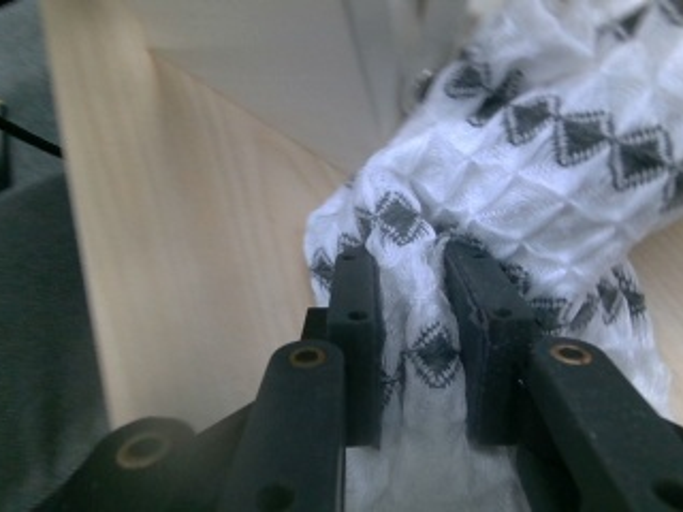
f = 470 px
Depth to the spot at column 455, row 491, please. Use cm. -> The spot at column 455, row 491 sits about 8.5cm away.
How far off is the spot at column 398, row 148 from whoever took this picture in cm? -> About 9.3cm.
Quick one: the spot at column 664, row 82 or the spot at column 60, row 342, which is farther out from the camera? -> The spot at column 60, row 342 is more distant.
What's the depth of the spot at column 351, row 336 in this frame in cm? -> The spot at column 351, row 336 sits about 7.5cm away.
